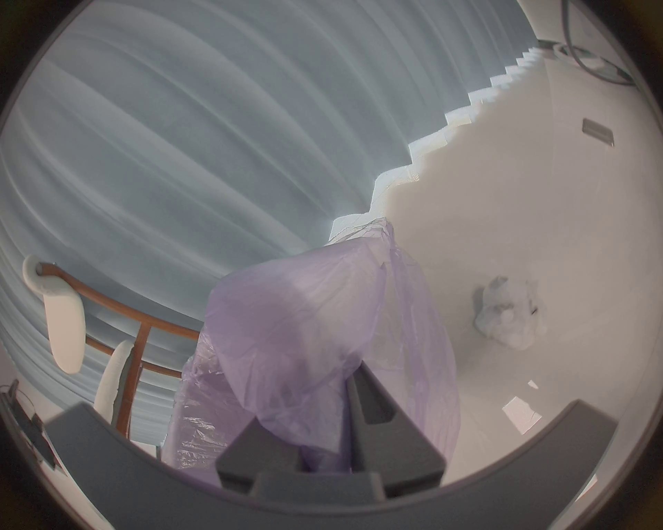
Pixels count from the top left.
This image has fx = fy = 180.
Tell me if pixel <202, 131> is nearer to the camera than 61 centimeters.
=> yes
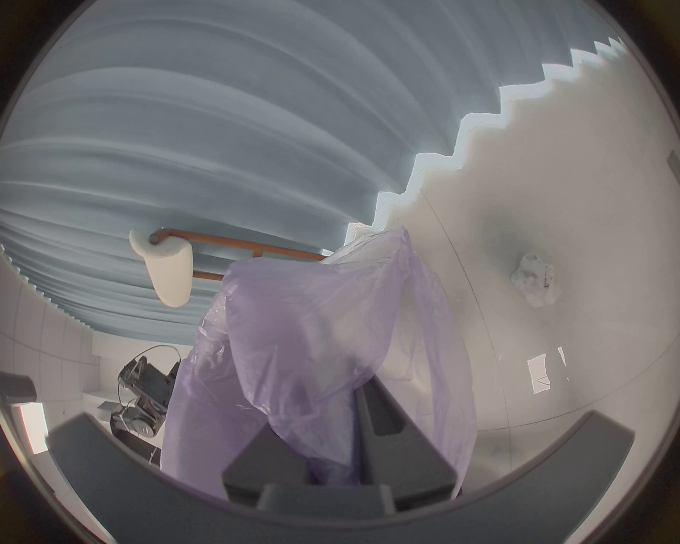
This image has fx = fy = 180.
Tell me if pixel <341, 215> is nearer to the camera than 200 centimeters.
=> yes
